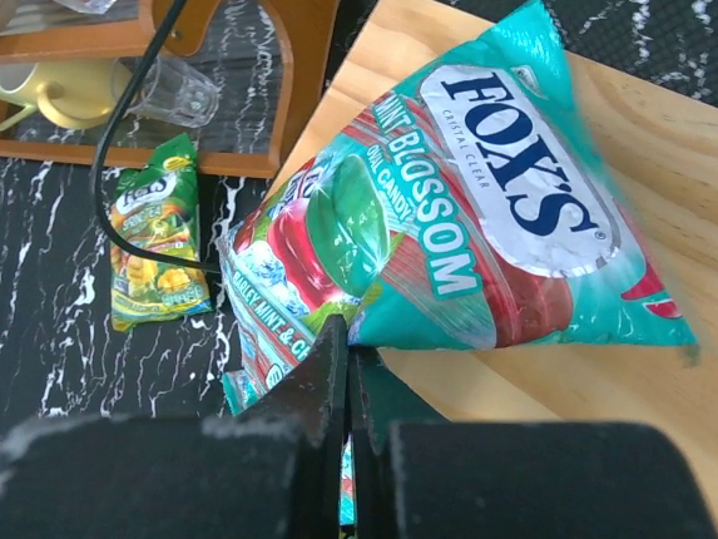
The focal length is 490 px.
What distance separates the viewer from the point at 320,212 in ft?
0.488

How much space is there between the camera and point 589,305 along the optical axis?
0.399ft

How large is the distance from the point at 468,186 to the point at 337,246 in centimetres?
4.1

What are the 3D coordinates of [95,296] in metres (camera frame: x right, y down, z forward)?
(-0.279, 0.029, 0.514)

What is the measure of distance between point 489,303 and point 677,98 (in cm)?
11.0

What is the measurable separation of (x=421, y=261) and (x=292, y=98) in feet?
0.997

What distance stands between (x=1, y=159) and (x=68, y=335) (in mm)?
265

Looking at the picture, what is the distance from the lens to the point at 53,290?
1.787 feet

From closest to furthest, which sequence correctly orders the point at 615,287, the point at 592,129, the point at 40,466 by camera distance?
the point at 40,466, the point at 615,287, the point at 592,129

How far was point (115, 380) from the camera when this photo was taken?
49.1 cm

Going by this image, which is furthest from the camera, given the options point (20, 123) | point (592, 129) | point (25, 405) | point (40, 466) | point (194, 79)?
point (20, 123)

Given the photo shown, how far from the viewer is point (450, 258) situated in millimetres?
120

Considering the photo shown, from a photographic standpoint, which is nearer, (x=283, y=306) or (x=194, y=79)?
(x=283, y=306)

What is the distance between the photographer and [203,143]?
0.457 m

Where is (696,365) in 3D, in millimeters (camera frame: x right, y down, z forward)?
(107, 30, 155)

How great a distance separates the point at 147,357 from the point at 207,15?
0.322 meters

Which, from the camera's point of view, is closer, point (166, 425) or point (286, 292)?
point (166, 425)

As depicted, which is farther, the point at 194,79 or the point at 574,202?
the point at 194,79

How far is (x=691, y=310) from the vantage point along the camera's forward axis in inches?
6.20

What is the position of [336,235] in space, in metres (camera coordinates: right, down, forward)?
(-0.007, -0.010, 0.144)

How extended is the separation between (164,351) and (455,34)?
0.392 meters

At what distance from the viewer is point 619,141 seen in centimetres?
17.0

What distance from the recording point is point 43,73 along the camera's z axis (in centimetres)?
41.4
